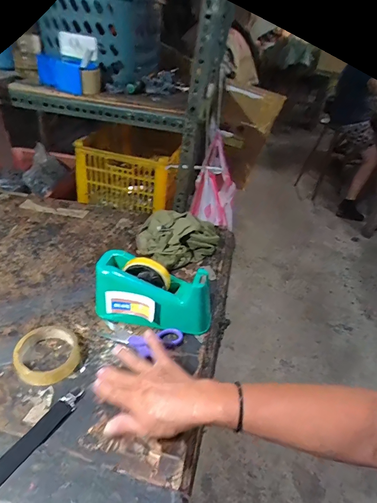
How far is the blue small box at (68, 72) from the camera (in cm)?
75.0
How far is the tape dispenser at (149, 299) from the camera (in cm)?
58.1
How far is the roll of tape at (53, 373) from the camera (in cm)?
51.6
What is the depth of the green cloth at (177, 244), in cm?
74.5
